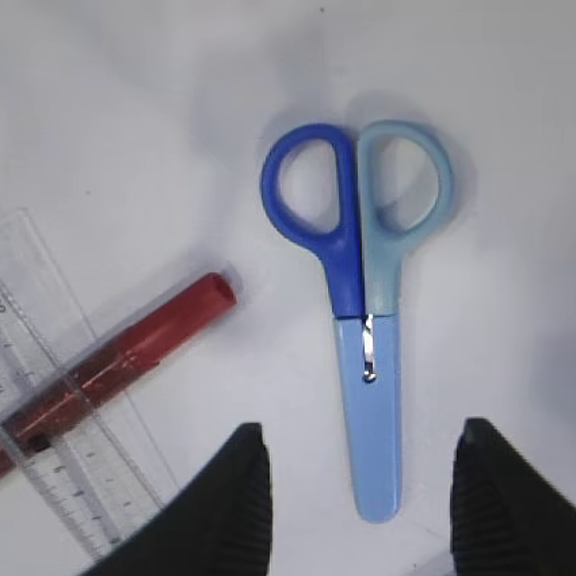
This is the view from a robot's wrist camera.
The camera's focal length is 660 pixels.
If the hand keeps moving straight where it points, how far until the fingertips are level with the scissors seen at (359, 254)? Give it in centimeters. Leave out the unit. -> 7.7
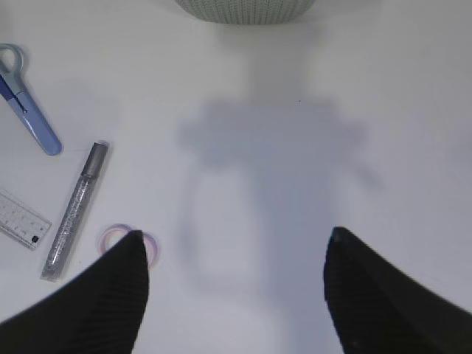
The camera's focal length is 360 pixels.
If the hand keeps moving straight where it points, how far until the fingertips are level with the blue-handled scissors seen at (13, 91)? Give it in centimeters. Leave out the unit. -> 25.0
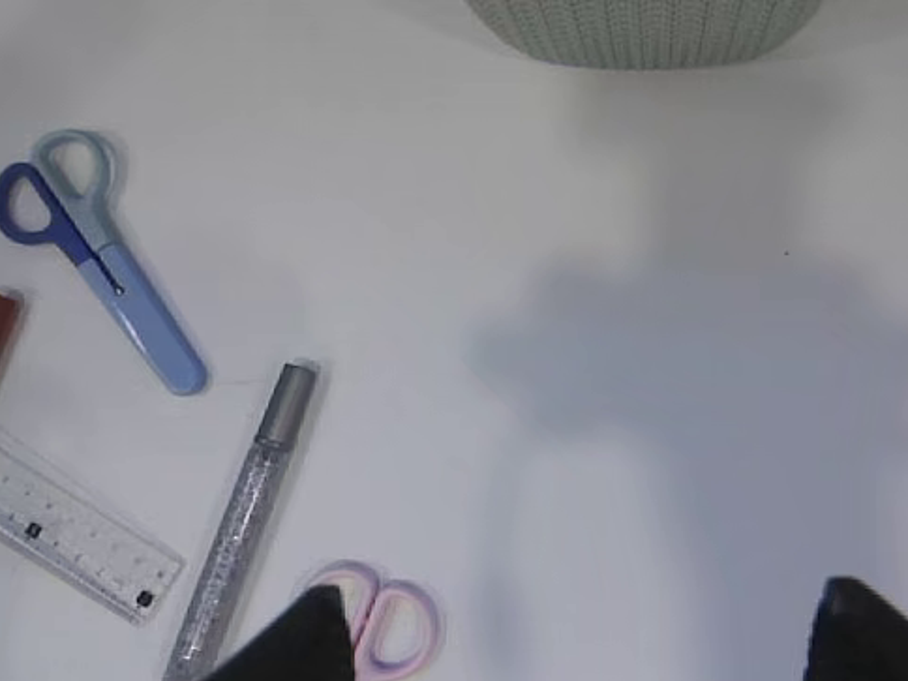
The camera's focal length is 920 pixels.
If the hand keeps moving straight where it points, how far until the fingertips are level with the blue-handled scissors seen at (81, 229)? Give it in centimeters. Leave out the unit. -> 27.2
